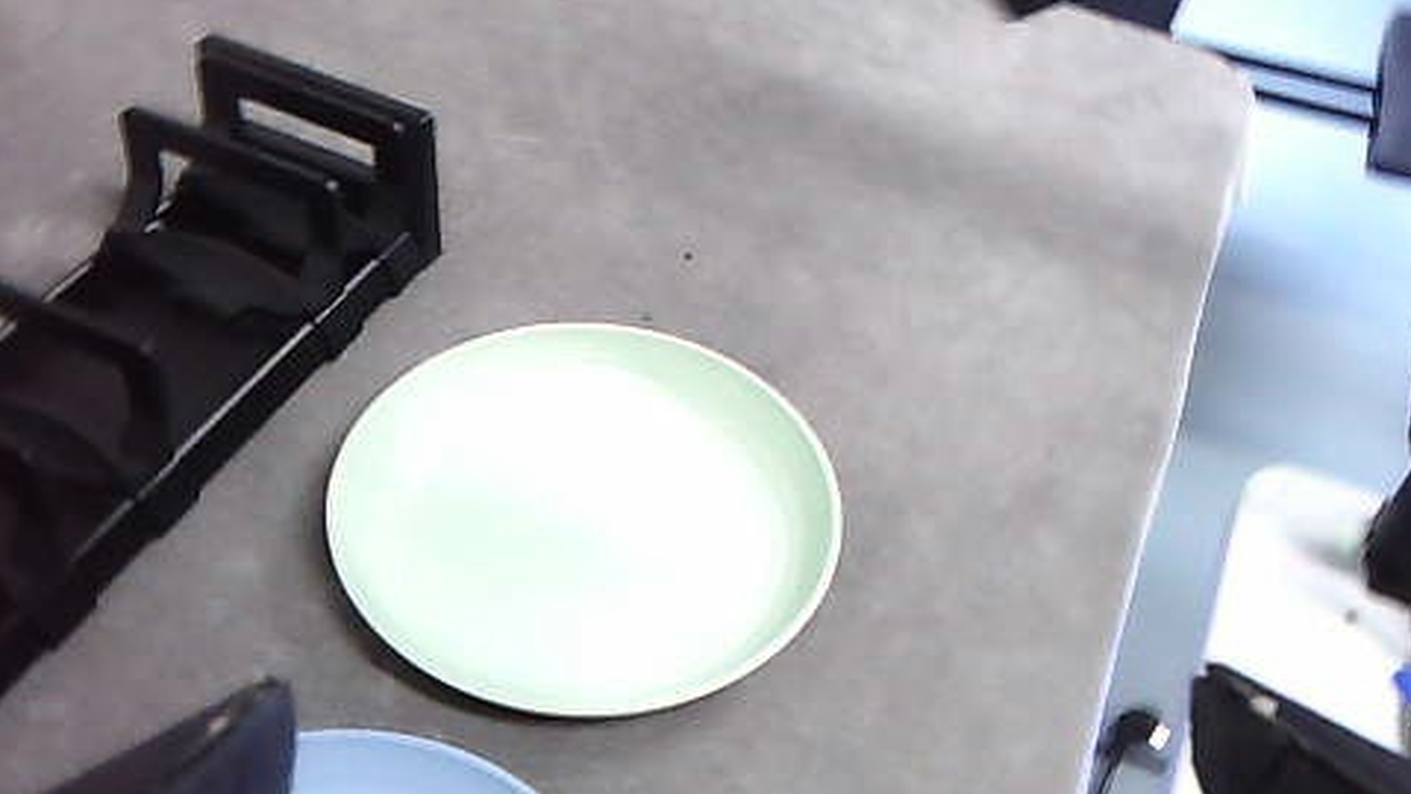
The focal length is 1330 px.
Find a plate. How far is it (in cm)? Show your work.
Location: (583, 519)
Opposite edges: (327, 520), (839, 520)
Apparent span = 839 - 327 = 512 px
Physical span ≈ 20.1 cm
Distance = focal length * physical span / apparent span = 1330 * 20.1 / 512 = 52.2 cm
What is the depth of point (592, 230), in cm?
67.3
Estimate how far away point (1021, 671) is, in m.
0.521
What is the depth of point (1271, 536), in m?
0.588
